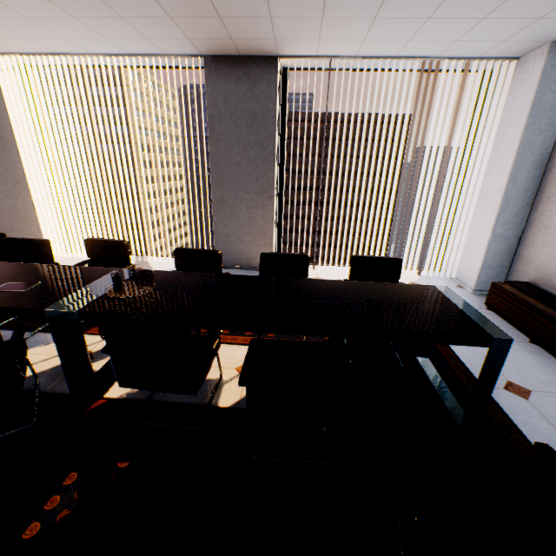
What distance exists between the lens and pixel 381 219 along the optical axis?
195 ft

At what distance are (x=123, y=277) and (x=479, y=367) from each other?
3266 mm

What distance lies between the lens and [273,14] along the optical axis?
104 inches

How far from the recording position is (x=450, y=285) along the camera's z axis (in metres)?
4.39

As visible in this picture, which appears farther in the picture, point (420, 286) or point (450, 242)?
point (450, 242)

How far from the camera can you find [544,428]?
6.41 ft

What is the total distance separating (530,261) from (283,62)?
4.23 meters

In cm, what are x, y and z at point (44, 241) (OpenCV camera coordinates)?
(-243, -38, 289)

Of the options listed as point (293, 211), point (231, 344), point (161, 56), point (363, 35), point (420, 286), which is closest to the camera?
point (420, 286)

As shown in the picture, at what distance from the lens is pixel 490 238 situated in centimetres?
381

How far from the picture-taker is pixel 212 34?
10.1 feet

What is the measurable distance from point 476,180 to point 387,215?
59667 mm

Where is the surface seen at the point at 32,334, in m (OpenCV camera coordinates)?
(-2.47, 0.56, 2.80)

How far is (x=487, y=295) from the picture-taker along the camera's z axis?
3689mm

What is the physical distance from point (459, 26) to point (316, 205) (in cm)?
5835

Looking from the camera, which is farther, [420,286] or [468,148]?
[468,148]

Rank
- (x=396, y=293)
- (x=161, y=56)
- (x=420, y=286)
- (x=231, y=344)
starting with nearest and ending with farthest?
1. (x=396, y=293)
2. (x=420, y=286)
3. (x=231, y=344)
4. (x=161, y=56)

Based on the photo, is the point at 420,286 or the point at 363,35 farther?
the point at 363,35

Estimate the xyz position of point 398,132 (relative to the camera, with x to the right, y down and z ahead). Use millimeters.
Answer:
(23047, -27873, 53250)

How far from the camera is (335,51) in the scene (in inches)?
136

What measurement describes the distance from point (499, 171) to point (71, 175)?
262 ft

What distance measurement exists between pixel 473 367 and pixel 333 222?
60.1 metres

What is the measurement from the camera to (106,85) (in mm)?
55688
